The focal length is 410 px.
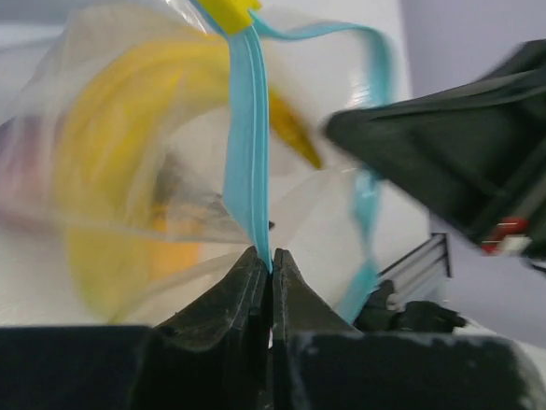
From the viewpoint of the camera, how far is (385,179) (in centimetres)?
18.2

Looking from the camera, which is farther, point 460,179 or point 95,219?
point 95,219

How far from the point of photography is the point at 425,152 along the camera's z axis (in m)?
0.178

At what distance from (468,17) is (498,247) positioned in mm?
589

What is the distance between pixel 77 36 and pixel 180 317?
0.327 metres

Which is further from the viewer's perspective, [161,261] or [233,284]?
[161,261]

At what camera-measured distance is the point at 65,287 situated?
13.04 inches

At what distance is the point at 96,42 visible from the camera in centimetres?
34.1

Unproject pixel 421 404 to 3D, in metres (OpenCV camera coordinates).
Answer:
(0.011, 0.015, 0.029)

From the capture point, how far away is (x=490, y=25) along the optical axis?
607 millimetres

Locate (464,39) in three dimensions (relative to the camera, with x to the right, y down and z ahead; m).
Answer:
(0.307, -0.265, 0.638)

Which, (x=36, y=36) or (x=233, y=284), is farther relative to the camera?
(x=36, y=36)

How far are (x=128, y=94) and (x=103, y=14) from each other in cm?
11.1

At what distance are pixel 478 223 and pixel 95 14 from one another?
336 millimetres

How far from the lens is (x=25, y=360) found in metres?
0.032

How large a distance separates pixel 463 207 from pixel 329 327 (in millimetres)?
134

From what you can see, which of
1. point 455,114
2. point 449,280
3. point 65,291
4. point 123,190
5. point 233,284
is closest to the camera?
point 233,284

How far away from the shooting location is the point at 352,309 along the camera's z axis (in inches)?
23.39

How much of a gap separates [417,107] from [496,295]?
71.4 centimetres

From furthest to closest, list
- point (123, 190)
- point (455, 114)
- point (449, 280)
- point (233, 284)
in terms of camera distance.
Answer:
point (449, 280) → point (123, 190) → point (455, 114) → point (233, 284)

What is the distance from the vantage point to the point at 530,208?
0.560 feet

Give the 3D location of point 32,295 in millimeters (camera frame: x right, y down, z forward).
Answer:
(-186, 70, 316)

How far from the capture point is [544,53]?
0.613ft
